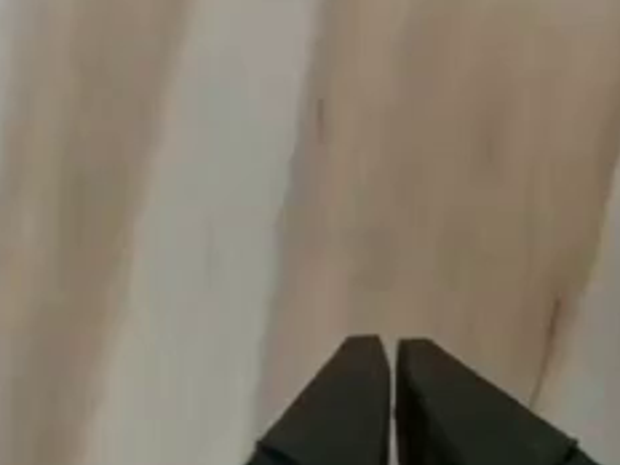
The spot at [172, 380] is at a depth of 5.1 in.
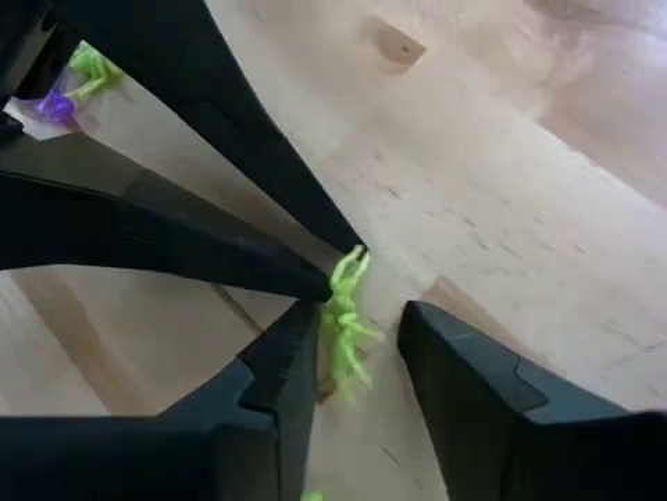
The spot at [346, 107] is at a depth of 4.9 in.
